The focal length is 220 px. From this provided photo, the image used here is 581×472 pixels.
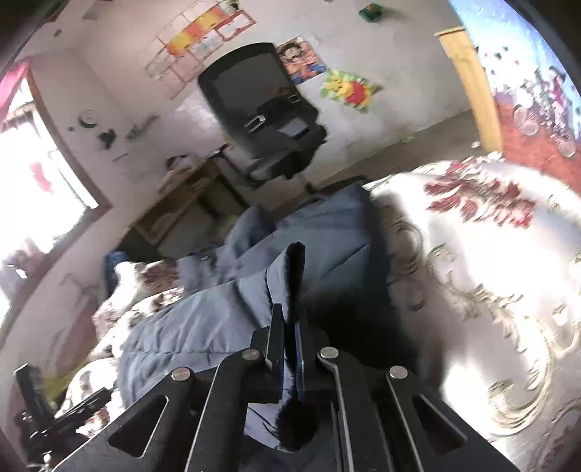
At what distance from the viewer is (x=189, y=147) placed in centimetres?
159.7

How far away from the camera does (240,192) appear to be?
1.863m

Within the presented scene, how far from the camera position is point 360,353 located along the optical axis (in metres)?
0.140

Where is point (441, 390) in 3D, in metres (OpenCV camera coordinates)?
(0.109, 0.097, 0.106)

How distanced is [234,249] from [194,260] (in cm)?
11.8

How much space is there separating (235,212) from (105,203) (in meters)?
1.142

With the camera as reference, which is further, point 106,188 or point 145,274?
point 106,188

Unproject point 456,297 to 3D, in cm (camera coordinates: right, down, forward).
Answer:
(13.7, 3.6, 13.8)

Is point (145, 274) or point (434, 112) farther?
point (434, 112)

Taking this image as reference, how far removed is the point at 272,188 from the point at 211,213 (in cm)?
61.1

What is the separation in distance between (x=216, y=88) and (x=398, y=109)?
1.397m

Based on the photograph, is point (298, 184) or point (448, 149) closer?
point (448, 149)

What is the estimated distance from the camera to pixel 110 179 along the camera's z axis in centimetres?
110.7

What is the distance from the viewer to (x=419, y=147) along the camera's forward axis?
1.209 meters

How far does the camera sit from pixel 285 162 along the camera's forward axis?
88.3cm

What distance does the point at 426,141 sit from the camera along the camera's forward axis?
1.216 metres

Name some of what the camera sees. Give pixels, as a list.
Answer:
- garment [217,312]

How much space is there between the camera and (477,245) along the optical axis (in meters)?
0.139
